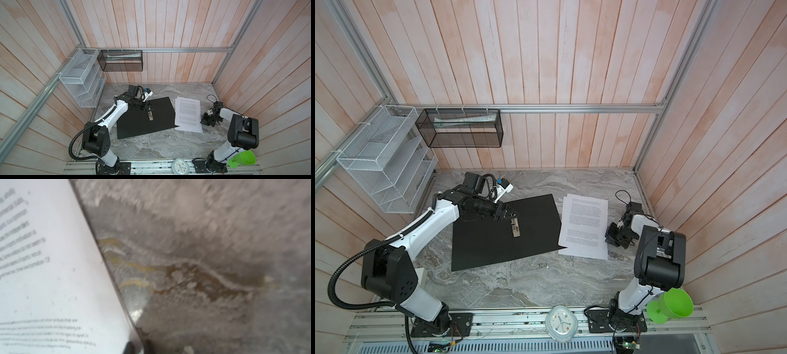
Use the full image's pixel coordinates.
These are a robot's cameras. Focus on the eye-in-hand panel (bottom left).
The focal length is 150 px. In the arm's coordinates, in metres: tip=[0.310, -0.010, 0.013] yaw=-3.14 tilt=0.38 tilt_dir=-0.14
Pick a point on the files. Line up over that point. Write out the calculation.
Files: at (24, 294)
Spot straight below the gripper: (138, 348)
Offset right in the image ≈ -0.092 m
Offset up in the image ≈ 0.015 m
Image right, in the arm's axes = (cos(yaw), sin(yaw)) = (cos(-3.14), sin(-3.14)) = (-1.000, -0.002)
Image up, in the arm's axes = (-sin(yaw), cos(yaw)) = (0.002, -1.000)
Move = offset right × image right + offset up × image up = -0.092 × (-1.000, -0.002) + 0.015 × (0.002, -1.000) = (0.092, -0.015) m
New position = tip + move = (0.310, -0.010) + (0.092, -0.015) = (0.402, -0.025) m
Length of the move = √(0.092² + (-0.015)²) = 0.093 m
Lined up already (within 0.02 m)? 0.093 ≥ 0.02, so no
